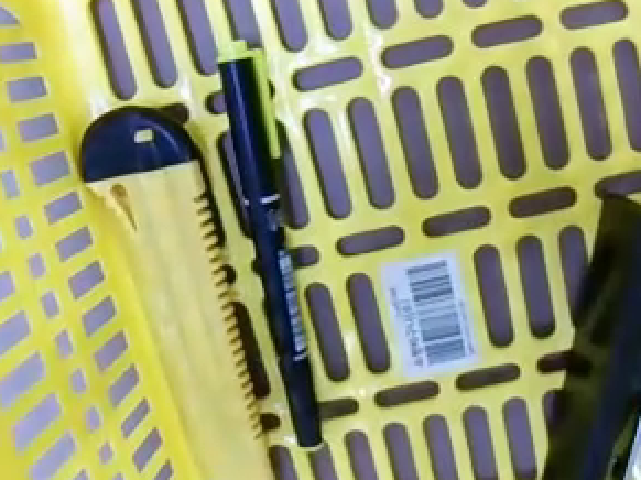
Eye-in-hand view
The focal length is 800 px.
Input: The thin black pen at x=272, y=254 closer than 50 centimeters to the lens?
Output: Yes.
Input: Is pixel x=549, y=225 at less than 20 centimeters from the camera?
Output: No.
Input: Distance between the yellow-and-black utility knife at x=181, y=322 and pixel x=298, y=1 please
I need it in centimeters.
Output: 10.4
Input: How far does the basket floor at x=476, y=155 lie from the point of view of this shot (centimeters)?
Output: 24.0
